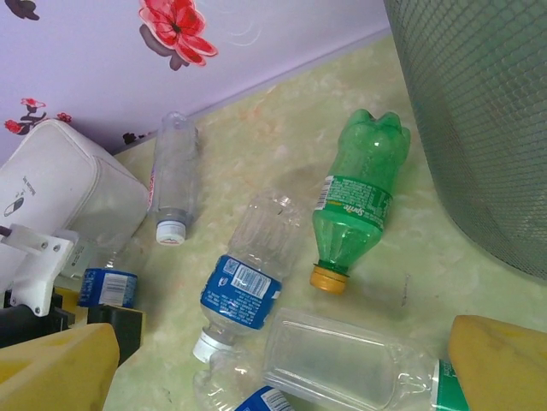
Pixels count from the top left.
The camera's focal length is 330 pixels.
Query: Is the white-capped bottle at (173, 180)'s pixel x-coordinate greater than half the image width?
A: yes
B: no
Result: B
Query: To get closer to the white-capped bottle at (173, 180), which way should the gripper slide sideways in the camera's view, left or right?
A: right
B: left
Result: B
